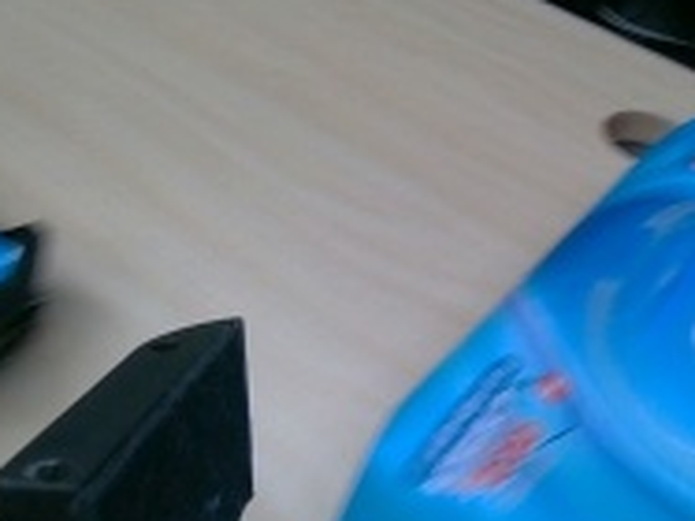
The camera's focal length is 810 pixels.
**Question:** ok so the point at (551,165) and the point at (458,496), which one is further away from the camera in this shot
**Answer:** the point at (551,165)

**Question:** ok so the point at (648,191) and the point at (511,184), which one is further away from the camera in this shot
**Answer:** the point at (511,184)

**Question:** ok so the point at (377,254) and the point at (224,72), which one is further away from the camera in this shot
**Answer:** the point at (224,72)

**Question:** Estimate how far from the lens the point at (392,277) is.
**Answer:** 12 inches

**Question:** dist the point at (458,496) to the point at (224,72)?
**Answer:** 11 inches

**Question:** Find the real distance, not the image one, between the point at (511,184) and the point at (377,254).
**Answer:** 3 inches

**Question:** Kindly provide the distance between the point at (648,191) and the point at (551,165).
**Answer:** 5 inches

